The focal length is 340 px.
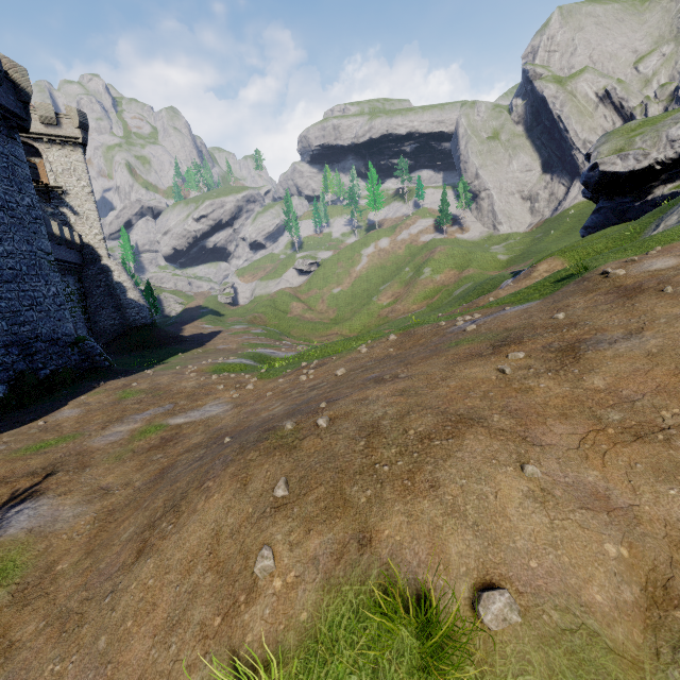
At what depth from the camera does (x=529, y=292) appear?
11766mm

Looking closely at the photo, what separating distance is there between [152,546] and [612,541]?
208 inches

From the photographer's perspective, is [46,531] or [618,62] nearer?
[46,531]

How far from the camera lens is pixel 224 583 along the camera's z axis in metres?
3.59

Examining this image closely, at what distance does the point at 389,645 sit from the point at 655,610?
2.08 metres

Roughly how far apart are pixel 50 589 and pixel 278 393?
656 cm

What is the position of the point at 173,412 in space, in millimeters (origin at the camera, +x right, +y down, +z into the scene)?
(-5815, 2545, 11891)

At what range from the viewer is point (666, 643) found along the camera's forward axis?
2461 millimetres

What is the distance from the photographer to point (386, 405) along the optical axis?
5344mm

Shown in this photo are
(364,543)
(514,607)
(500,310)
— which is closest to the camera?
(514,607)

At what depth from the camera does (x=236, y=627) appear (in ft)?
10.6

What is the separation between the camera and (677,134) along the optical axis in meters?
21.0

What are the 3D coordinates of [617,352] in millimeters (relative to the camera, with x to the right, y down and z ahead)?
(4392, 193, 5375)

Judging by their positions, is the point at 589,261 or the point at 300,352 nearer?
the point at 589,261

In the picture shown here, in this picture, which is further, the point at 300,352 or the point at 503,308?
the point at 300,352

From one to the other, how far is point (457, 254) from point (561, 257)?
48671mm

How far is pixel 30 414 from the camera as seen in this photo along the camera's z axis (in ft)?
44.0

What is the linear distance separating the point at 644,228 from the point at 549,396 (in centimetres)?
1833

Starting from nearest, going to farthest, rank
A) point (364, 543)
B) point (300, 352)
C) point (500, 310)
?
point (364, 543), point (500, 310), point (300, 352)

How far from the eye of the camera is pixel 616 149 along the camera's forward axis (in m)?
23.7

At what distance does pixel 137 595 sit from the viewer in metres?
4.06

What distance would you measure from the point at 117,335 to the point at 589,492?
44.0m

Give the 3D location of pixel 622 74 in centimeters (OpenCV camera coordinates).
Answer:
(6523, -6130, 7862)
